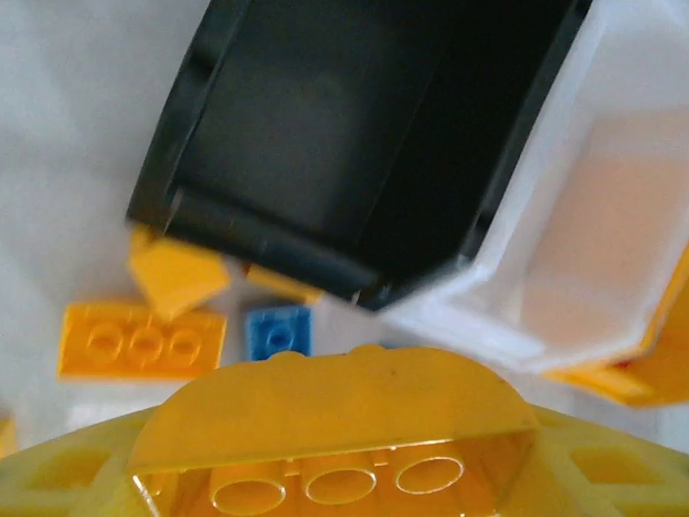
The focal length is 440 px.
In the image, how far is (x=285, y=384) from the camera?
0.240 ft

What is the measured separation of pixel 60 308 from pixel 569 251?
10.80 inches

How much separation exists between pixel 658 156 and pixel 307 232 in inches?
7.81

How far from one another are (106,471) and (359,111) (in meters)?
0.192

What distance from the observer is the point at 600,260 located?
248mm

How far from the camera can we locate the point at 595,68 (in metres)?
0.244

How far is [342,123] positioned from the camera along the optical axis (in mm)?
216

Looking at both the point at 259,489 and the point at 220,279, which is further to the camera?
the point at 220,279

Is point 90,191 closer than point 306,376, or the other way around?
point 306,376

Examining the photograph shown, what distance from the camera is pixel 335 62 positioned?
20.8 centimetres

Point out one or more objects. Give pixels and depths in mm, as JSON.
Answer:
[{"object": "black container", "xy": [342, 137], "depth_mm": 217}, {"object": "yellow-orange lego", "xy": [342, 406], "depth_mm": 69}, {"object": "yellow-orange container", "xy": [653, 376], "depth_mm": 306}, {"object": "white container", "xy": [609, 215], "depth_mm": 254}]

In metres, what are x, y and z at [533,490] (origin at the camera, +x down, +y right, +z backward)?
(0.038, 0.031, -0.071)

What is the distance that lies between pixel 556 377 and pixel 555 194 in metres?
0.117

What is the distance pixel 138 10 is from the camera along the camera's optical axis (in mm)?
175

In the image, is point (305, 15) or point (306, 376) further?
point (305, 15)

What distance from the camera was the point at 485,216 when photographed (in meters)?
0.168

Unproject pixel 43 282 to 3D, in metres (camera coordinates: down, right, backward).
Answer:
(0.010, -0.129, -0.182)

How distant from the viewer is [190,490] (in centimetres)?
7.9
